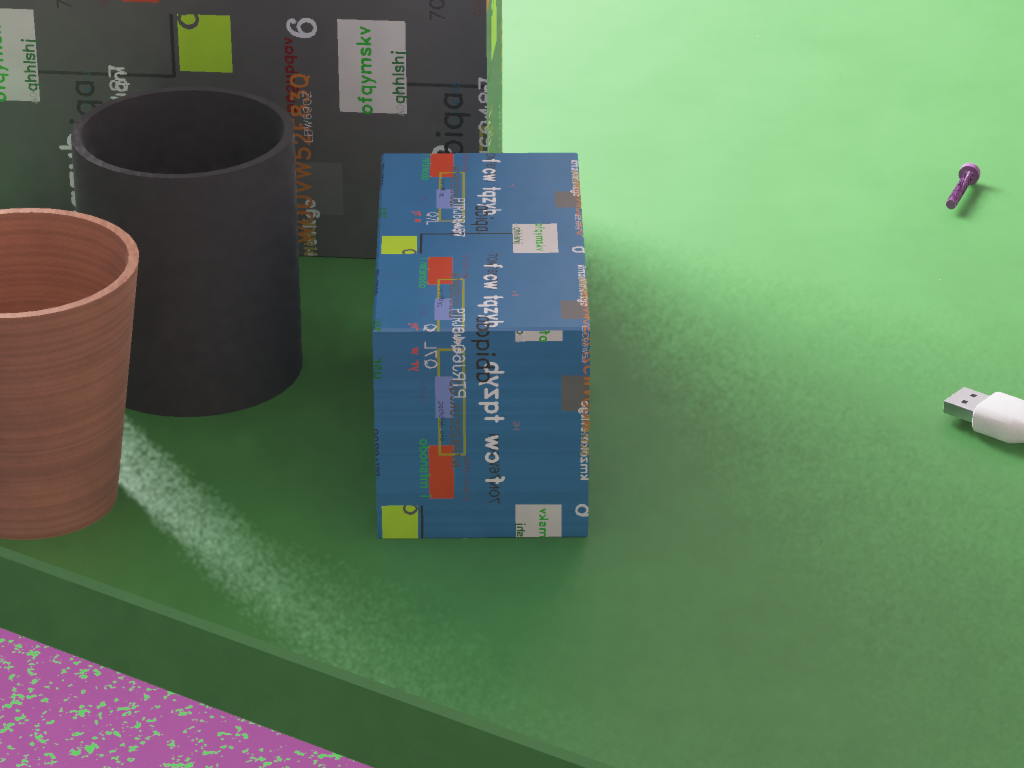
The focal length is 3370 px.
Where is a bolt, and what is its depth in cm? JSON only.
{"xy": [966, 179], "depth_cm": 122.0}
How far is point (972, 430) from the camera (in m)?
1.068
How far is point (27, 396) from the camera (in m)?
0.979
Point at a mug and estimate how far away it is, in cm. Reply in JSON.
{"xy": [200, 242], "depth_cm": 104.8}
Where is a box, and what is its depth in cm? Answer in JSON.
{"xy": [481, 347], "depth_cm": 97.9}
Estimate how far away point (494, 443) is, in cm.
99.4
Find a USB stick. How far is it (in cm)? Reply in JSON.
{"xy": [989, 413], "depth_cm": 106.0}
